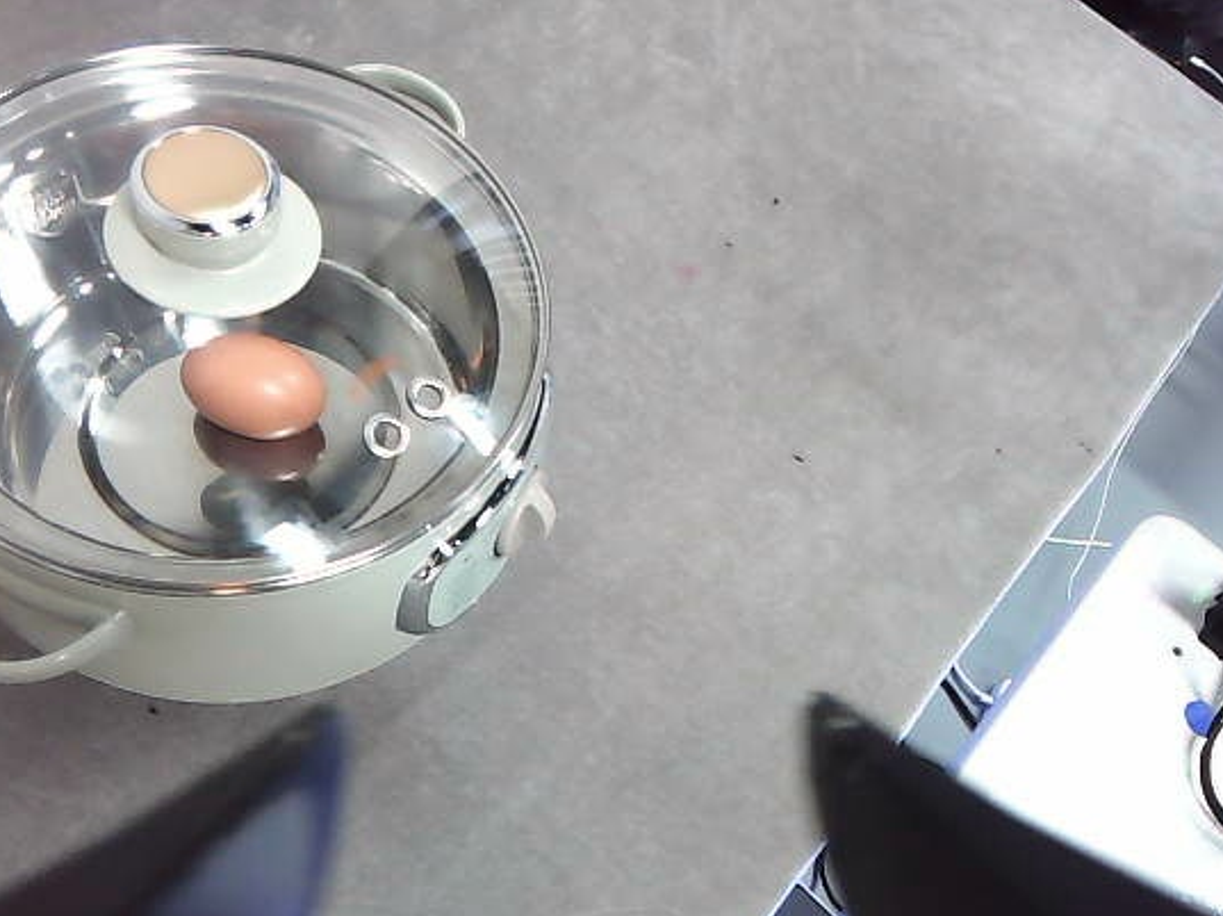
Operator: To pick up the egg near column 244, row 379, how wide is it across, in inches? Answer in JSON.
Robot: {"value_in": 2.2}
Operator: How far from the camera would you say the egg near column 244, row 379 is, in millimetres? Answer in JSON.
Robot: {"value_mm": 421}
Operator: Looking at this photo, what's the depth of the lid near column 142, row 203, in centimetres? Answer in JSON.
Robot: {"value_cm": 32.9}
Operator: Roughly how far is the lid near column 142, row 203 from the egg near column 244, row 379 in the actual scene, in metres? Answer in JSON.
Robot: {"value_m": 0.101}
